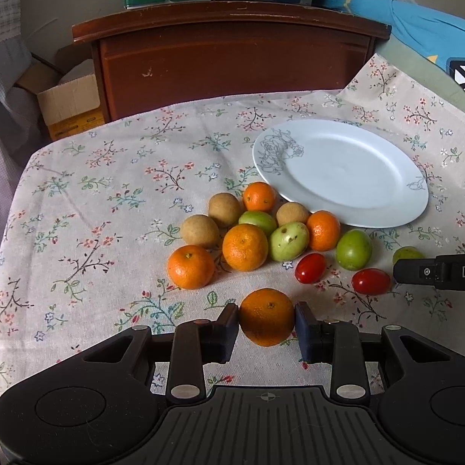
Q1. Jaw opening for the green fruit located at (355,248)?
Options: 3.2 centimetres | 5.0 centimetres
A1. 3.2 centimetres

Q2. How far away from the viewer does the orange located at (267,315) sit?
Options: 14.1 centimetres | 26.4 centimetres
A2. 14.1 centimetres

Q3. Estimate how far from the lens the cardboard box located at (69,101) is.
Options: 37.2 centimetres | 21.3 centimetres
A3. 37.2 centimetres

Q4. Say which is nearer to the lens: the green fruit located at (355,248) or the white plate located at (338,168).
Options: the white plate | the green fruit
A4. the green fruit

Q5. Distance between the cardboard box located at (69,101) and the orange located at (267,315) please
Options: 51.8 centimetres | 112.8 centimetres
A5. 51.8 centimetres

